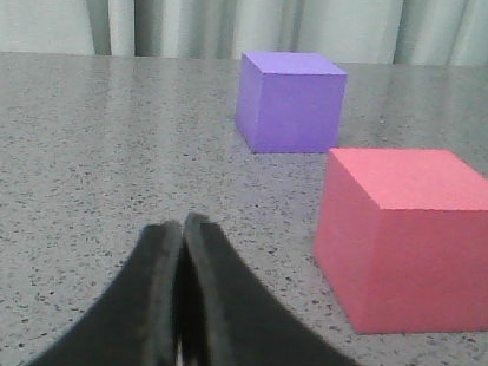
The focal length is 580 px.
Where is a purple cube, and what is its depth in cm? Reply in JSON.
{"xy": [291, 100], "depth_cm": 40.1}
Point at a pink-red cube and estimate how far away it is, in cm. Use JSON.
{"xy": [415, 237], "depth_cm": 22.6}
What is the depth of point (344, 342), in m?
0.235
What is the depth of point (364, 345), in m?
0.235
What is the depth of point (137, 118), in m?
0.466
